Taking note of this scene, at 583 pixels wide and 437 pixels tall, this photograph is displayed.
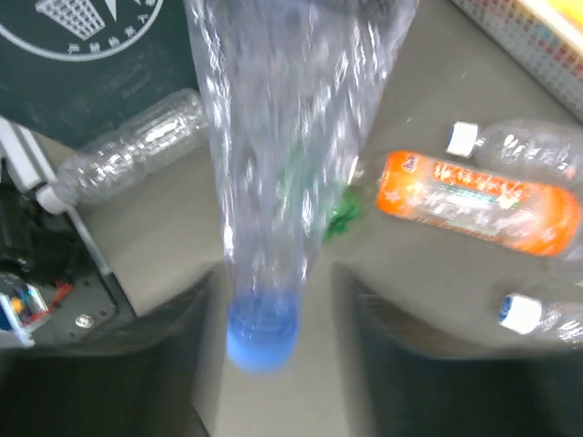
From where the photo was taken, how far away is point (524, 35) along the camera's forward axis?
0.354 meters

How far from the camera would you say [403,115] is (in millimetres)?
406

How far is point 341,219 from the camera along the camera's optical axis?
1.148ft

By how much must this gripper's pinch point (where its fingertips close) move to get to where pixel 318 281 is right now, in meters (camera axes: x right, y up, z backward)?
(0.032, -0.044, -0.230)

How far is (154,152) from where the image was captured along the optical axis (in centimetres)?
39.1

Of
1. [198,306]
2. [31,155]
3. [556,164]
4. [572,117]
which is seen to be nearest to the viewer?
[198,306]

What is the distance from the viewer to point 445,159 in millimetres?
389

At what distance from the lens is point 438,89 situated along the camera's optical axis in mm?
407

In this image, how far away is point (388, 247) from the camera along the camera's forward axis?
0.377m

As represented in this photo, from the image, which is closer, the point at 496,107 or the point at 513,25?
the point at 513,25

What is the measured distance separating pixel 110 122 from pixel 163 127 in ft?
0.190

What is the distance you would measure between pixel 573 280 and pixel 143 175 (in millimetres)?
451

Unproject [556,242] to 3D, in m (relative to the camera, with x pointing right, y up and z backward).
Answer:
(0.230, -0.018, -0.307)

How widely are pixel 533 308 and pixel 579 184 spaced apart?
0.398ft

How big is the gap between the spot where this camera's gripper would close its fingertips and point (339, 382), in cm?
25.5

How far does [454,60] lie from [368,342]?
43.0 centimetres

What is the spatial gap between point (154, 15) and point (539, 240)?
15.49 inches

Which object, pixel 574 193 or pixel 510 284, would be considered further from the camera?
pixel 510 284

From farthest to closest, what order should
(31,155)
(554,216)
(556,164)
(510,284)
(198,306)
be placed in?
(31,155)
(510,284)
(556,164)
(554,216)
(198,306)

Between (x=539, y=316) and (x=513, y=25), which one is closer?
(x=539, y=316)

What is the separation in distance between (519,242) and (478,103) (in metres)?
0.171

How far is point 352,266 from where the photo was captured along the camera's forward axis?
37.8 cm

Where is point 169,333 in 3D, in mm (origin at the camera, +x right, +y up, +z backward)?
(-26, -24, -77)

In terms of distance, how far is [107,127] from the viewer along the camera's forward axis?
39.1 cm

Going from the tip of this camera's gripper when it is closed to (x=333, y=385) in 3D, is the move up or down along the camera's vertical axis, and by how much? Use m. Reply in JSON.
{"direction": "down", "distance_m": 0.144}

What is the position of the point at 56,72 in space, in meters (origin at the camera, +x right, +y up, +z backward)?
(-0.203, 0.129, -0.305)

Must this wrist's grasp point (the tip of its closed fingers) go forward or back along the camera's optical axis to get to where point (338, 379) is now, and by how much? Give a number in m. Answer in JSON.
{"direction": "forward", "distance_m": 0.207}
